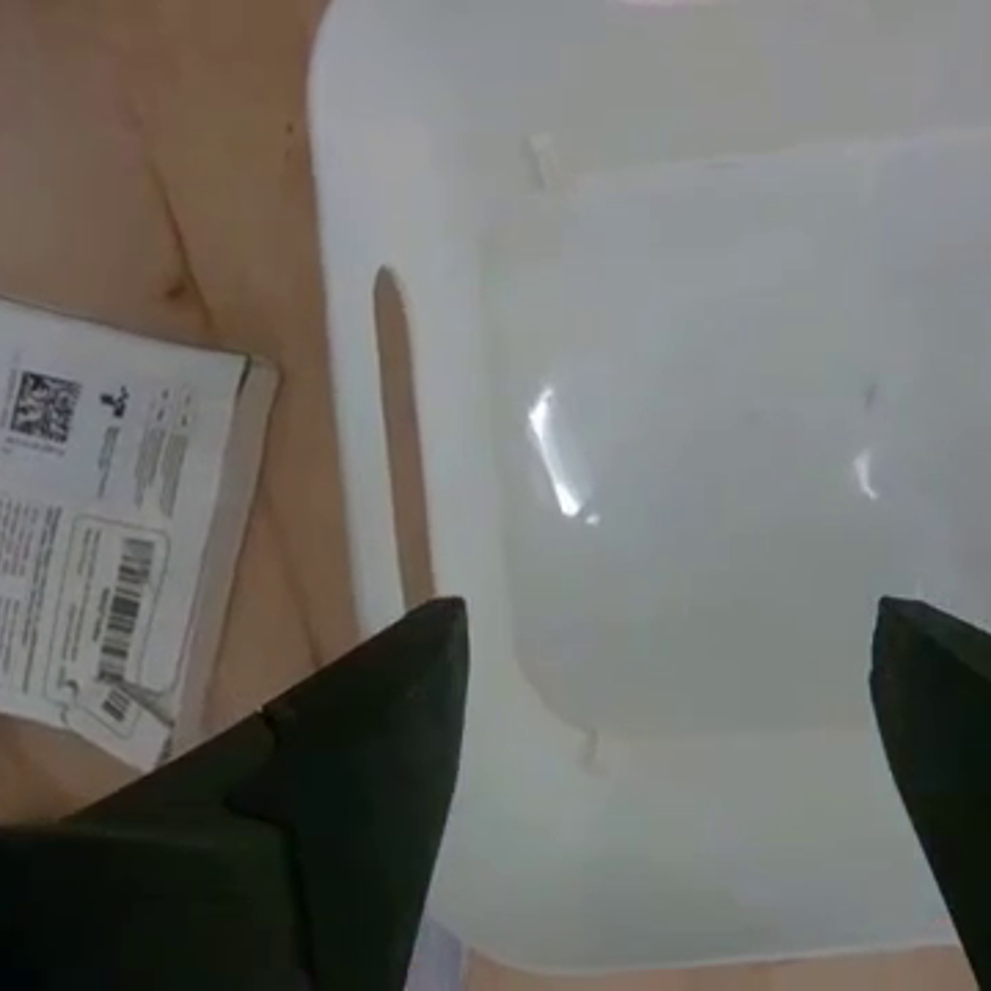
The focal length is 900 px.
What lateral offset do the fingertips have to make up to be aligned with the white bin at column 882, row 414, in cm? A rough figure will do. right: 5
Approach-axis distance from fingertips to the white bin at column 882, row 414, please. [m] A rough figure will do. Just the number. 0.09
